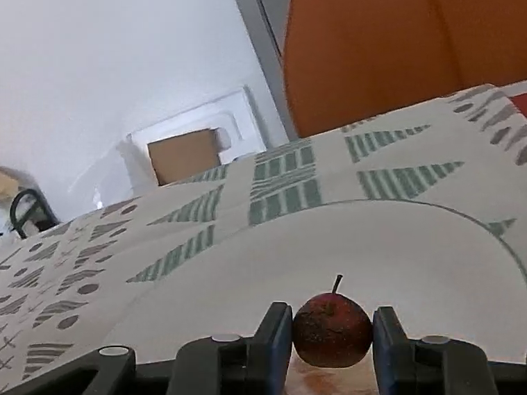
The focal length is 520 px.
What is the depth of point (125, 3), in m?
1.502
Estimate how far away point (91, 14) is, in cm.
150.8
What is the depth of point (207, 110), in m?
1.654
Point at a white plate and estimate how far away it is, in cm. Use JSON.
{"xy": [432, 248], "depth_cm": 23.4}
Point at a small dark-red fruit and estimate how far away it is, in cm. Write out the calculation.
Location: (330, 332)
Edge pixels: (307, 300), (356, 363)
Size in pixels = √((356 − 307)² + (363 − 300)²) = 80 px
Actual size ≈ 2.0 cm
Distance from the camera = focal length × actual size ÷ size in pixels = 520 × 2.0 ÷ 80 = 13.0 cm
